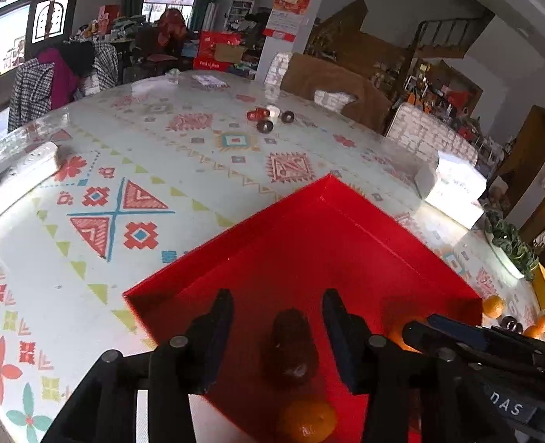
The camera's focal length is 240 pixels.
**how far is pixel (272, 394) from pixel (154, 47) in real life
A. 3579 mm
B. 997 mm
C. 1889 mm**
A

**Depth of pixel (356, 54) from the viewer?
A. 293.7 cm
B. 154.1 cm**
A

